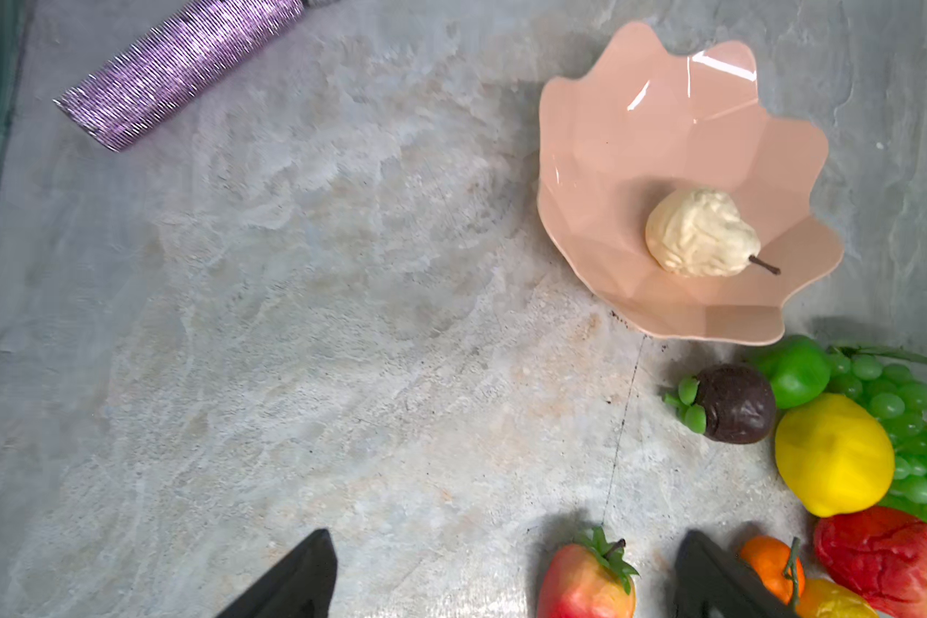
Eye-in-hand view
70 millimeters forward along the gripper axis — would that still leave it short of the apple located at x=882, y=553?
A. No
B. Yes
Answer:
B. Yes
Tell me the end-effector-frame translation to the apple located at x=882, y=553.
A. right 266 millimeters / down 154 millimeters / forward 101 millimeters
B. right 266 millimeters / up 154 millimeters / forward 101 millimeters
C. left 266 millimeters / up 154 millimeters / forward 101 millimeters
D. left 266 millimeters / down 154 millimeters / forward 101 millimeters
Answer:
A. right 266 millimeters / down 154 millimeters / forward 101 millimeters
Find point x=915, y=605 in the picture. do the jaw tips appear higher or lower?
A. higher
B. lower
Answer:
A. higher
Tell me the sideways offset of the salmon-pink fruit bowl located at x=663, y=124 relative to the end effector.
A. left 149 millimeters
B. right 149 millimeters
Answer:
B. right 149 millimeters
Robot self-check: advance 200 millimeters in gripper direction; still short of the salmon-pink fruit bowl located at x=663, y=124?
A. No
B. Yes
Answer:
B. Yes
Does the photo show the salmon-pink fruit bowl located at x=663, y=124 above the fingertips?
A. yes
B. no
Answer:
A. yes
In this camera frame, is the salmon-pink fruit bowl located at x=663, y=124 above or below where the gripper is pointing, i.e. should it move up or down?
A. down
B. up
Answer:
B. up
